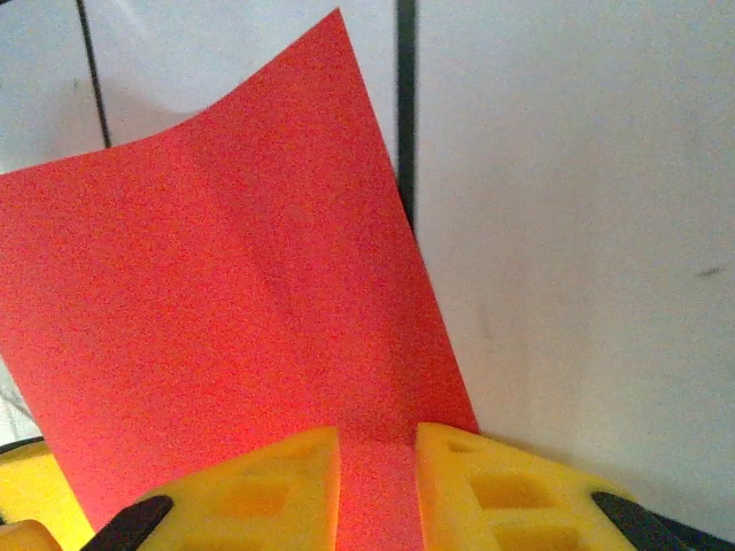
**I wonder if the point at (388, 359) is further away from the camera than the paper at (218, 310).**
No

**The point at (188, 95) — depth (cm)? Roughly is fine. Digits only.**
10

**Let me know the depth of the point at (364, 125). Answer in cm. Roughly is fine. Digits only.**
8

**How far does the point at (68, 184) lie from the point of view of this shot (cm)? Roughly is fine. Digits only.**
13

